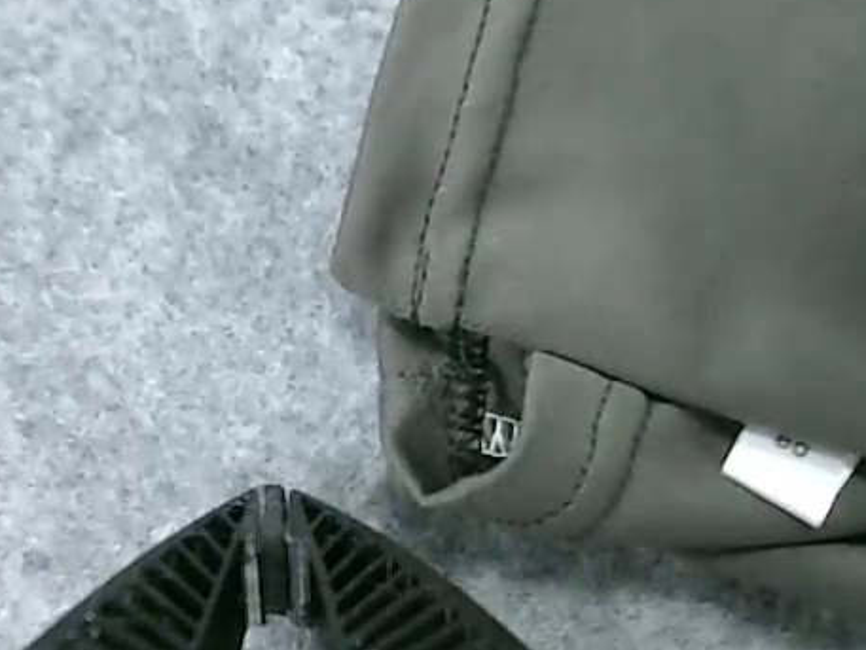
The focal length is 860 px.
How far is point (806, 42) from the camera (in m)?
0.118
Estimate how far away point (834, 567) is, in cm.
12.0
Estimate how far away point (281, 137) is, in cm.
13.0
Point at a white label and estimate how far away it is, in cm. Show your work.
Location: (791, 472)
Edges: (737, 435), (838, 494)
Apparent size = √((838 - 737)² + (494 - 435)²) = 117 px
True size ≈ 1.5 cm
Depth = focal length × true size / apparent size = 860 × 1.5 / 117 = 11.0 cm
